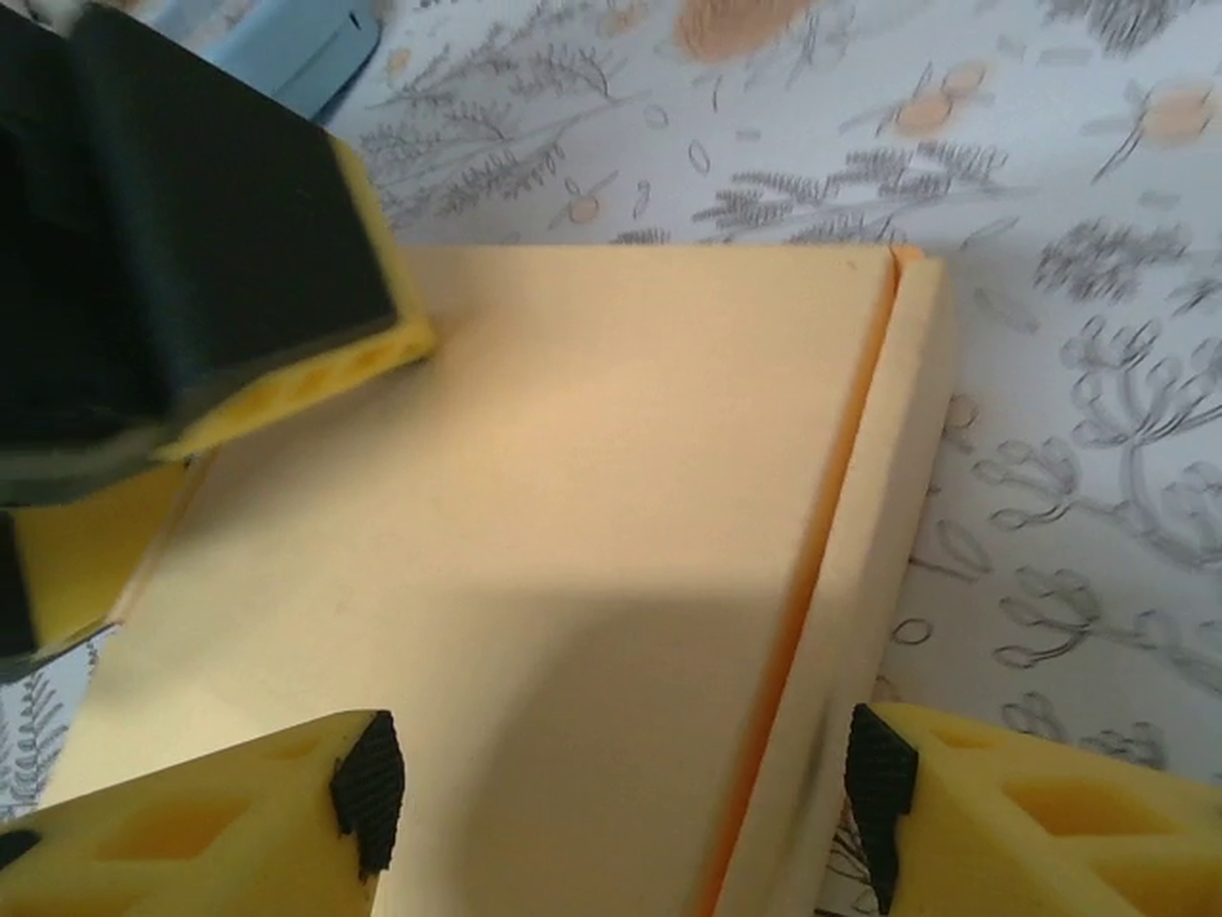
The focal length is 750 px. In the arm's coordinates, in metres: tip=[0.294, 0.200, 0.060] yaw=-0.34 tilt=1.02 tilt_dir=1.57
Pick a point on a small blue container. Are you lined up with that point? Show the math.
Small blue container: at (294, 48)
Where the gripper would land if lowered vertically: (661, 750)
Gap right in the picture ~ -0.142 m
Gap up in the picture ~ 0.261 m
Picture right, in the arm's axes = (cos(yaw), sin(yaw)) = (cos(-0.34), sin(-0.34)) = (0.943, -0.333)
Picture up, in the arm's axes = (-sin(yaw), cos(yaw)) = (0.333, 0.943)
Move = gap right * picture right + gap up * picture up = -0.142 * (0.943, -0.333) + 0.261 * (0.333, 0.943) = (-0.047, 0.293) m
Target = tip + move = (0.294, 0.200) + (-0.047, 0.293) = (0.247, 0.493) m
Length of the move = sqrt((-0.047)**2 + 0.293**2) = 0.297 m
Lined up (within 0.02 m)? 0.297 >= 0.02, so no
